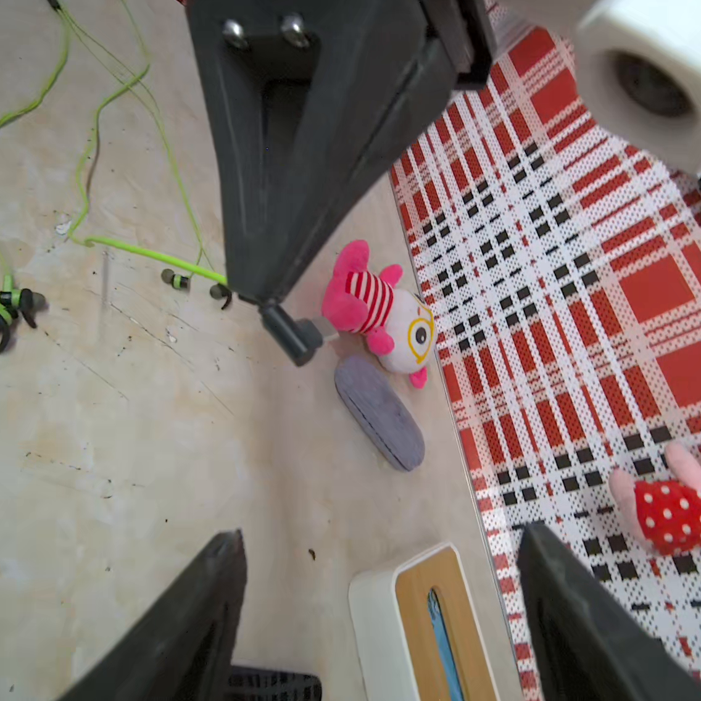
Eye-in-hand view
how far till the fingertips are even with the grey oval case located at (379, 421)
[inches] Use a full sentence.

Only counting the approach direction, the grey oval case located at (379, 421) is forward of the fingertip plane by 13.5 in.

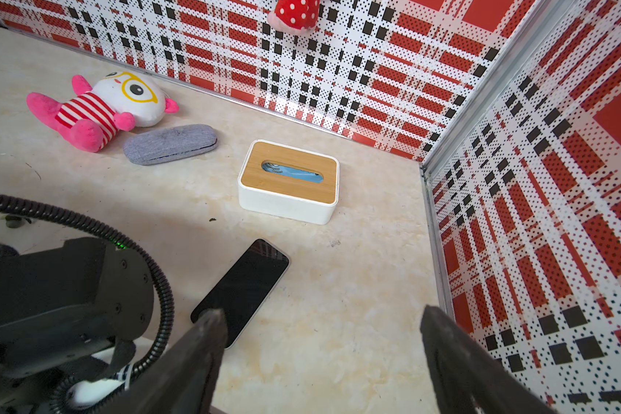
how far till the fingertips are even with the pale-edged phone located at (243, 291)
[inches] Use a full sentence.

Only counting the approach direction, the pale-edged phone located at (243, 291) is forward of the fingertip plane by 8.0 in.

